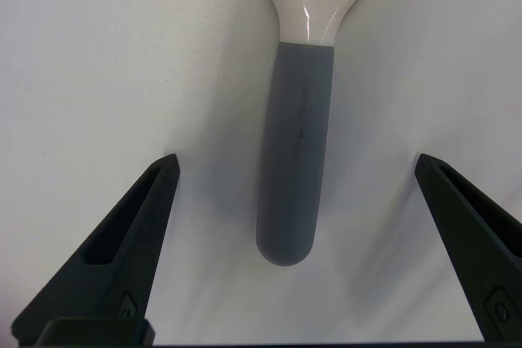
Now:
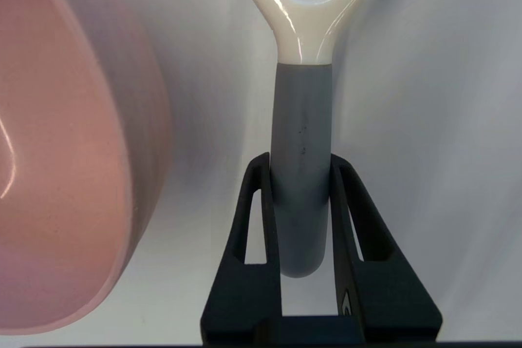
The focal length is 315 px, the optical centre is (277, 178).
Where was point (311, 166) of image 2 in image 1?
moved
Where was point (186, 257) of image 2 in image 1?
out of view
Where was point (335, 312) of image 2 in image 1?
out of view
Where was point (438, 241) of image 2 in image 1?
out of view
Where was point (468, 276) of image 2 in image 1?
out of view
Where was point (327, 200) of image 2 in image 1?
on the gripper
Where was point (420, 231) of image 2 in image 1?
out of view
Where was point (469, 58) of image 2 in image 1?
out of view
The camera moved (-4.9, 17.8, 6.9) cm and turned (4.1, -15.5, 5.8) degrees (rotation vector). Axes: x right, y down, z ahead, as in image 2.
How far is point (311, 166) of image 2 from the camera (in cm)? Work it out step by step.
Same point in image 1: it moved, so can't triangulate
Depth ~ 11.0 cm
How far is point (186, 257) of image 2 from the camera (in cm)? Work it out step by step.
Same point in image 1: out of view, so can't triangulate
Depth ~ 18.1 cm
